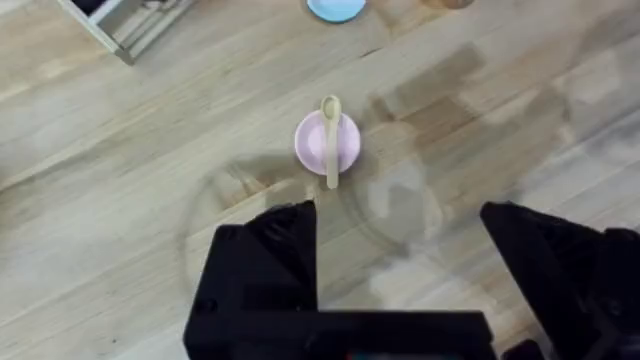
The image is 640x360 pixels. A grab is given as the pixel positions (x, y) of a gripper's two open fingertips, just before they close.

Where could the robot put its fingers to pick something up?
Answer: [[298, 118], [358, 161]]

